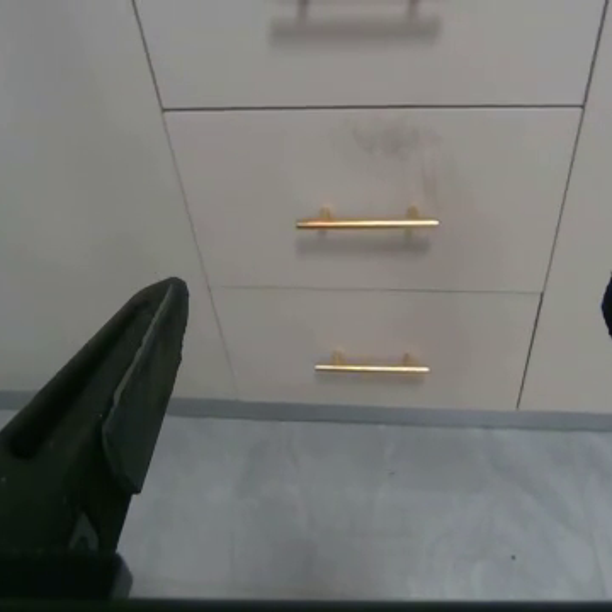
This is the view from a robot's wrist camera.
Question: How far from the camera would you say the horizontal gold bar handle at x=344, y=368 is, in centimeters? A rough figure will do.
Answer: That's 70 cm.

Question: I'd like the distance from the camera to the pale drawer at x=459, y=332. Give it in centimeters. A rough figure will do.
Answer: I'd estimate 67 cm.

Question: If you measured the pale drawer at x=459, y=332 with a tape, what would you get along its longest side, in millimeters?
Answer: That's around 386 mm.

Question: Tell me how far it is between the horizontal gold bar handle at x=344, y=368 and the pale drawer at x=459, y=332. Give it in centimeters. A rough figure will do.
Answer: That's roughly 15 cm.

